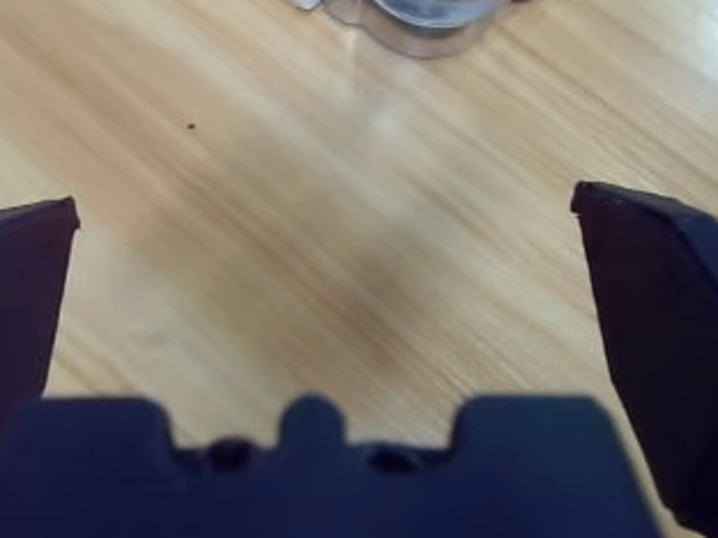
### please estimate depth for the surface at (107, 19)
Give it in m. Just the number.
0.292

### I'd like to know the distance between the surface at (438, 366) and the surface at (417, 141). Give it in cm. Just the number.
9.6

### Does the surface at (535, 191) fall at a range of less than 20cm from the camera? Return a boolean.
False

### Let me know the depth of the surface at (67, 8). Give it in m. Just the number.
0.292

